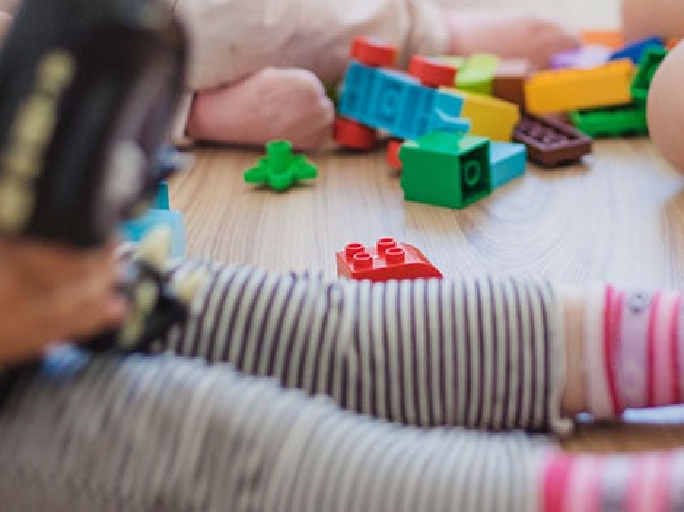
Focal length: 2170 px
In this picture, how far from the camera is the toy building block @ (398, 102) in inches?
45.8
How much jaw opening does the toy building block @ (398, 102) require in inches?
1.2
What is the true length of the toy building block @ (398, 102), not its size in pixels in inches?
2.7
